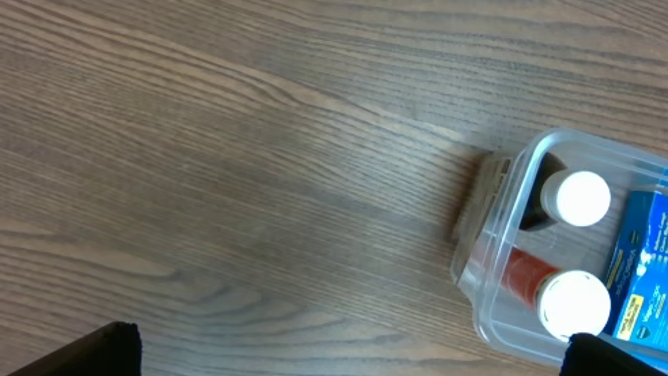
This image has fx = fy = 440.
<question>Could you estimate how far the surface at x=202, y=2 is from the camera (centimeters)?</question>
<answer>32.5</answer>
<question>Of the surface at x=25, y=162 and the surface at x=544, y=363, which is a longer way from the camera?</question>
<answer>surface at x=25, y=162</answer>
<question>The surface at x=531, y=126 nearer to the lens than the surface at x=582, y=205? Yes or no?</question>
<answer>no</answer>
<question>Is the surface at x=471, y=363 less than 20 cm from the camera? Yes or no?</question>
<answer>no</answer>
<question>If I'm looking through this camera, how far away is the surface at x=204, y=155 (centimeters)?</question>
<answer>33.3</answer>
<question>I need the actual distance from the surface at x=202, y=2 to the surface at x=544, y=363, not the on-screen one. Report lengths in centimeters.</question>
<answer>33.3</answer>
